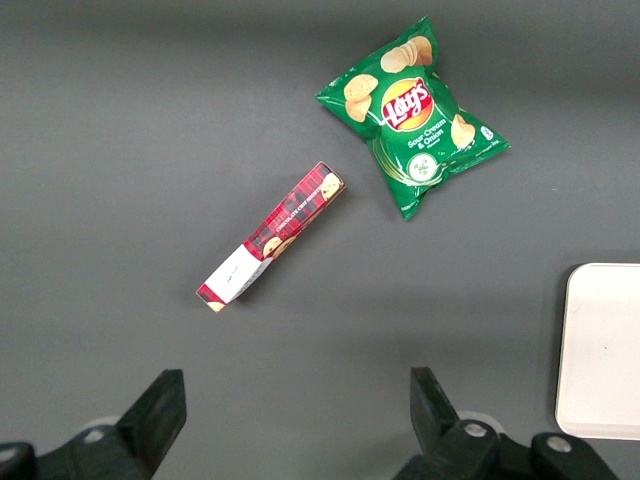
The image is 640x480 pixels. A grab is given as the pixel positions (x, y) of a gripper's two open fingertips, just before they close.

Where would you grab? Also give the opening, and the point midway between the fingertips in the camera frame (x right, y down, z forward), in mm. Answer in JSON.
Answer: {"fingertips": [[255, 221], [287, 252]], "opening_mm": 59, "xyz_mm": [-68, -10, 514]}

